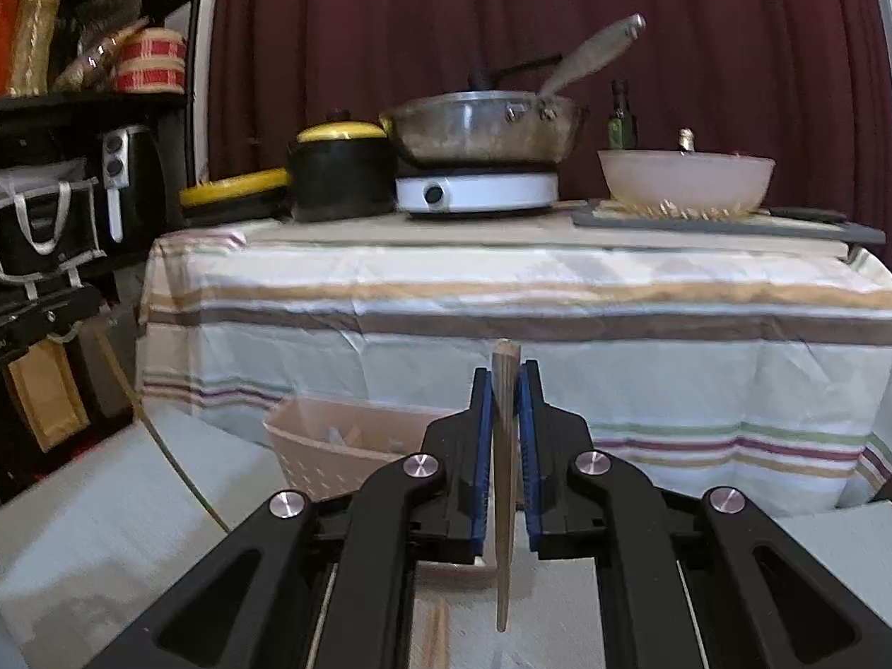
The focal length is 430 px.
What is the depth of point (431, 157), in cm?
57.7
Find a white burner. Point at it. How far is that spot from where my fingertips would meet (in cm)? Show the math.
Where the fingertips would meet: pixel (508, 392), depth ≈ 12.9 cm
White burner: pixel (466, 193), depth ≈ 56.5 cm
Forward = object depth − fingertip depth = 56.5 − 12.9 = 43.6 cm
Right of the fingertips ≈ -5.1 cm
Down from the fingertips ≈ -14.2 cm
Distance = √(forward² + right² + down²) = √(43.6² + (-5.1)² + (-14.2)²) = 46.1 cm
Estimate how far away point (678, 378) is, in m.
0.406
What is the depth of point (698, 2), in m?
0.738
